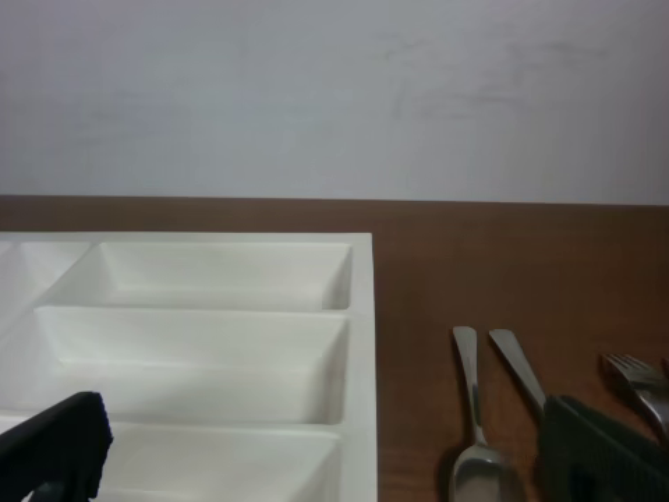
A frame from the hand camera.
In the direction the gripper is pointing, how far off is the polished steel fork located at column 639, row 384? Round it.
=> ~0.17 metres
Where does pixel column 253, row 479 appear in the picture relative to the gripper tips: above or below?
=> below
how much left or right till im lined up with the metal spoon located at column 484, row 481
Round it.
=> 0.10 metres to the right
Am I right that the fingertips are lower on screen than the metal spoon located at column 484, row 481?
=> no
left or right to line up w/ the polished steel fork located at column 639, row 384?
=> right
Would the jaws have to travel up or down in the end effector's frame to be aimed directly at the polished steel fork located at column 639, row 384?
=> down
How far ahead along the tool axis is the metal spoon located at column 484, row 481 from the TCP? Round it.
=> ~0.11 metres
